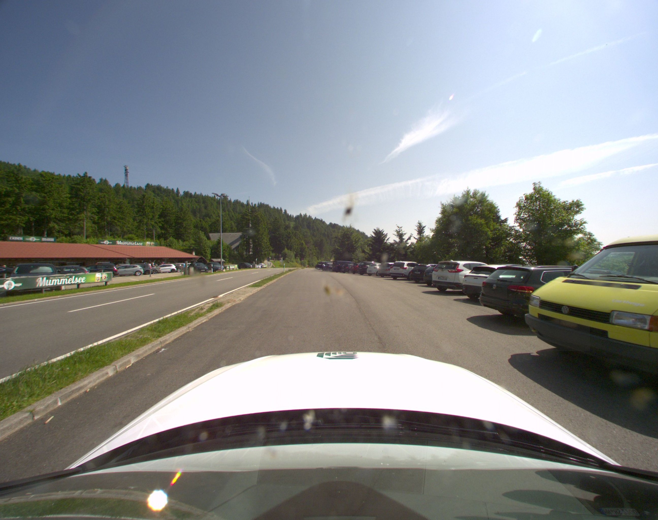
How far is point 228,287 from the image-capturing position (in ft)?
46.1

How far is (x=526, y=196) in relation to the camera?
21784 mm

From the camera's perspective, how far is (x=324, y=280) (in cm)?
1884

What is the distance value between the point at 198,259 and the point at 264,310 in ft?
229

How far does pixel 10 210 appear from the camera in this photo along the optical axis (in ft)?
186

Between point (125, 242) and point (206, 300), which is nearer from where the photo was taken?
point (206, 300)

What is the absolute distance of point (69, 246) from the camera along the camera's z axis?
48503mm

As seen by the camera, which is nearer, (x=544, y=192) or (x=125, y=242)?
(x=544, y=192)

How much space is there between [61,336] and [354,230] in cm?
4681

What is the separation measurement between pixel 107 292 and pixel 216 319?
10.9m

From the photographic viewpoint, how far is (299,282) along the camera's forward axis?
58.3 feet

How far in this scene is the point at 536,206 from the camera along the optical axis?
20950mm

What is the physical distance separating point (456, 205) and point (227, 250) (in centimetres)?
7154

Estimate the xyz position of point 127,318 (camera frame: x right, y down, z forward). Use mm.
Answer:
(-5453, 1568, 6527)

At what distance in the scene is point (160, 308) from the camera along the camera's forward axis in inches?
314

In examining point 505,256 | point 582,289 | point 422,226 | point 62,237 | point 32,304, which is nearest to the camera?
point 582,289

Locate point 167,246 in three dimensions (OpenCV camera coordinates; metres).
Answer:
(-49.15, -3.60, 72.81)

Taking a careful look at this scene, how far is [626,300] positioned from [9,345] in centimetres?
966

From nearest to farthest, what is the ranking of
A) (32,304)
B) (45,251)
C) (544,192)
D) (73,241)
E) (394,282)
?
(32,304) → (394,282) → (544,192) → (45,251) → (73,241)

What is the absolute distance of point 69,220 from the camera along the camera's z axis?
6895 centimetres

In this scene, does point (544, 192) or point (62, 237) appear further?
point (62, 237)

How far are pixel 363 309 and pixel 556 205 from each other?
853 inches

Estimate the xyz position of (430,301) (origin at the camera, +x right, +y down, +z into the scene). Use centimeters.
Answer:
(370, 160, 939)
